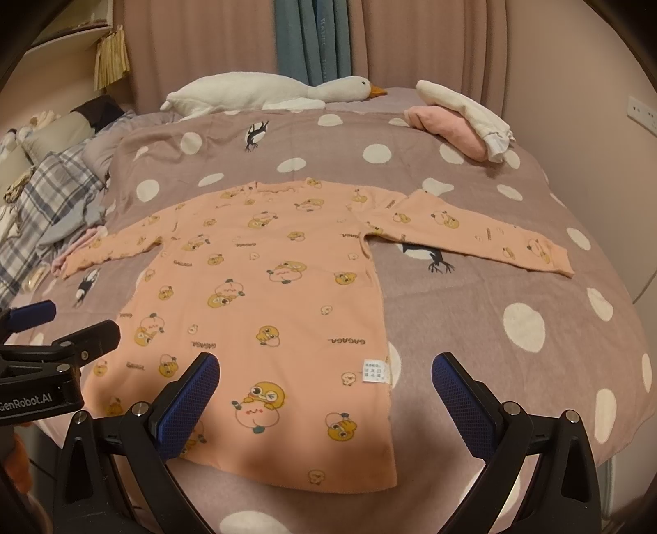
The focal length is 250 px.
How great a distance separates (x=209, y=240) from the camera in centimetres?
36.5

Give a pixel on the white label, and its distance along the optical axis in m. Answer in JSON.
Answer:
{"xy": [376, 371], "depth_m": 0.213}

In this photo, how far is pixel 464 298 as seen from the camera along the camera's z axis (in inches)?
10.41

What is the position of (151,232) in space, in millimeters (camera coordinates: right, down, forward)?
(-352, -100, 410)

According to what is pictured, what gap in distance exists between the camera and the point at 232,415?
189 mm

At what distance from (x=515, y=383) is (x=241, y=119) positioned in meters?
0.822

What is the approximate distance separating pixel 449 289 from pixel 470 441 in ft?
0.756

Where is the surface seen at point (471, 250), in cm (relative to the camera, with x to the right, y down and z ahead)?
(19.9, -4.6, 31.4)

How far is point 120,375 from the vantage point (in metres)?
0.207

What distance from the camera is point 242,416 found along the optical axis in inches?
7.45

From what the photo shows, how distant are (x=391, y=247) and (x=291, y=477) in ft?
0.942

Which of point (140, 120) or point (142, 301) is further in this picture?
point (140, 120)

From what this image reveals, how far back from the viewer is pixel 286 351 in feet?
0.766

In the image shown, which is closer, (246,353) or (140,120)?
(246,353)

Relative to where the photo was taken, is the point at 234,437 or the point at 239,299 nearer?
the point at 234,437

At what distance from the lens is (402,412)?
189 mm

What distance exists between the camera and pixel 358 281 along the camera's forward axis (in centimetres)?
28.3

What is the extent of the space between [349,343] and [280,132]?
1.891 ft
